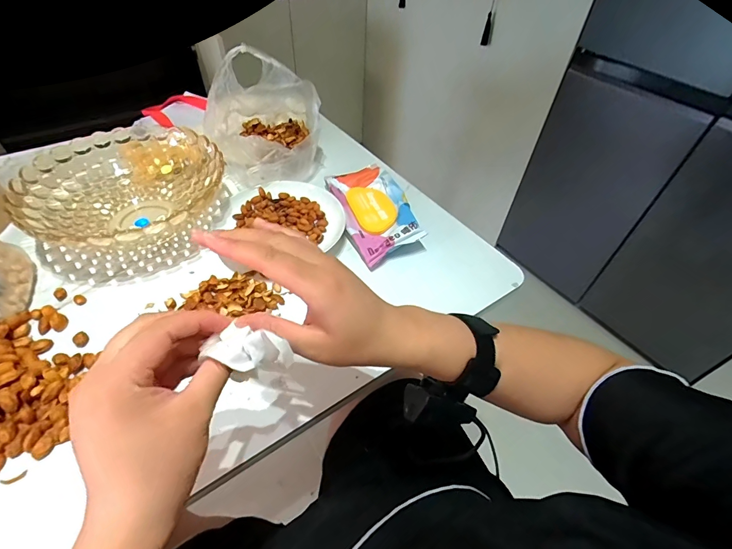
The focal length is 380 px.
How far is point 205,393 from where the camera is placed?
243 millimetres

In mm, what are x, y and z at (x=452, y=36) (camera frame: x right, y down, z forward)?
(310, -854, 1349)

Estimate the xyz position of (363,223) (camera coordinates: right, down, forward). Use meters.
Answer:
(-0.004, -0.082, 0.601)

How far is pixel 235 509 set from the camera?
953 mm

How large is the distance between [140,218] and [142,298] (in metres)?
0.166

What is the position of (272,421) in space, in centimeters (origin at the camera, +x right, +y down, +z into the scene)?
(-10.3, 16.1, 41.4)

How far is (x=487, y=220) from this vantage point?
162.9 cm

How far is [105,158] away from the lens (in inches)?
25.10

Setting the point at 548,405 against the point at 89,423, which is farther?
the point at 548,405

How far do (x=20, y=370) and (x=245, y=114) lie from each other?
548 mm

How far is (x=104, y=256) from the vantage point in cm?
56.9

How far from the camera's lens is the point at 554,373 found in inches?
13.55

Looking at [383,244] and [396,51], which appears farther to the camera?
[396,51]

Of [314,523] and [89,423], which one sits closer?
[89,423]

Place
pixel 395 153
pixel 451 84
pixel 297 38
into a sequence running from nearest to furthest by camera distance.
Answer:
pixel 451 84 < pixel 297 38 < pixel 395 153

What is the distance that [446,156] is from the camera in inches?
64.01

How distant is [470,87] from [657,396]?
51.37 inches

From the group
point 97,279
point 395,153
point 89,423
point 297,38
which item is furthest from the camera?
point 395,153

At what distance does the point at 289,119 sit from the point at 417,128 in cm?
103.8

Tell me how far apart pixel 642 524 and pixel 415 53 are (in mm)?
1681

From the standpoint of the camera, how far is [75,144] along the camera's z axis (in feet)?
2.006

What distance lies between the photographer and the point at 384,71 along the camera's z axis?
5.724 ft

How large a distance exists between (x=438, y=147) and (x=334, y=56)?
629mm
